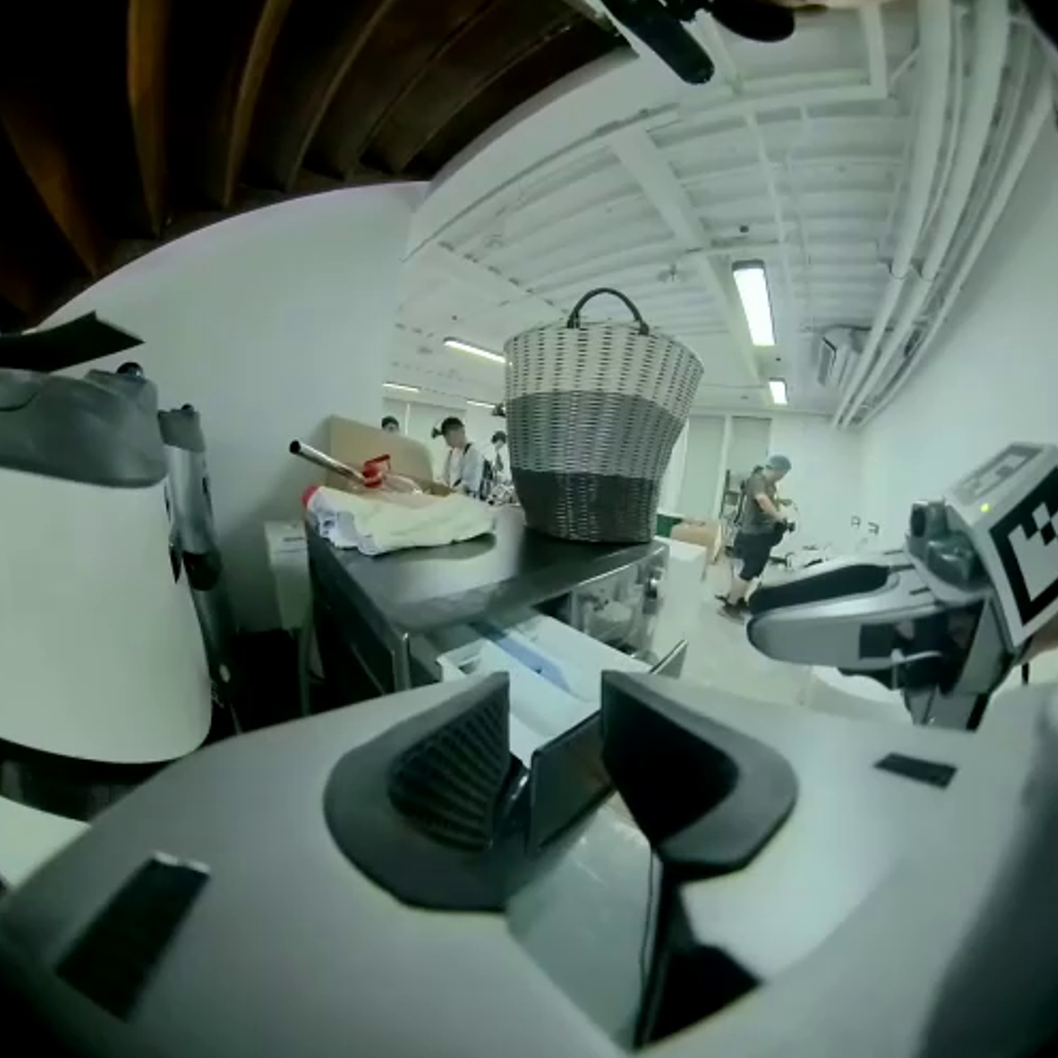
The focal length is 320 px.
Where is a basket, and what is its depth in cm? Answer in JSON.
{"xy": [598, 399], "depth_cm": 55.6}
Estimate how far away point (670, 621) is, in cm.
261.6
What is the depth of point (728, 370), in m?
3.68
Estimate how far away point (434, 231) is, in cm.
156.7
